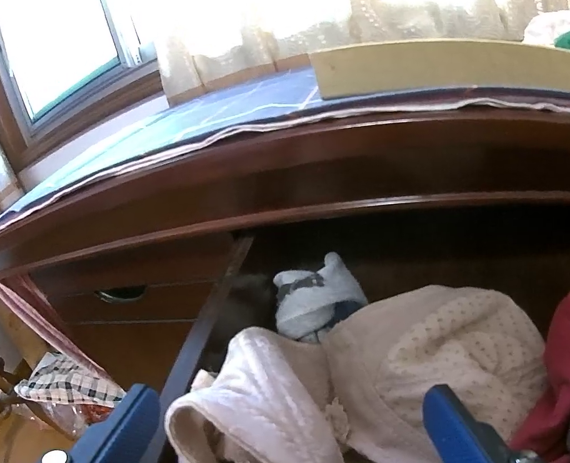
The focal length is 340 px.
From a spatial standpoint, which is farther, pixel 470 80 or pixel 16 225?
pixel 16 225

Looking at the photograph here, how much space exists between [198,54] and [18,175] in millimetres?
904

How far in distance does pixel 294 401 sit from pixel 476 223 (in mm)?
287

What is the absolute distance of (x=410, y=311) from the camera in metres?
0.15

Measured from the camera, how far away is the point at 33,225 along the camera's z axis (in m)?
0.24

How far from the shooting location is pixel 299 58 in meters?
0.66

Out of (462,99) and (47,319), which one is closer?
(462,99)

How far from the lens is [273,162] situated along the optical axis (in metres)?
0.18

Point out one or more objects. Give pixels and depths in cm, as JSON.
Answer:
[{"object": "cream underwear", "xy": [299, 413], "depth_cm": 10.0}]

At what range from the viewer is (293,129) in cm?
17.0

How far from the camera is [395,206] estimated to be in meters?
0.19

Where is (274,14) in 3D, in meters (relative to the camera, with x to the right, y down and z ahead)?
(-0.024, -0.461, 0.610)

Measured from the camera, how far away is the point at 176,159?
18.9 cm

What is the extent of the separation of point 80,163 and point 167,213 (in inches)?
8.94

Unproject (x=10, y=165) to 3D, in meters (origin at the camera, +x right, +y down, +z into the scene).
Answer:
(-1.040, -0.314, 0.982)

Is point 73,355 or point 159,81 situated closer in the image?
point 73,355

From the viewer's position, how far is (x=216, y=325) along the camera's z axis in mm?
162

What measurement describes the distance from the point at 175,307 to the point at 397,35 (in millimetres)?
648
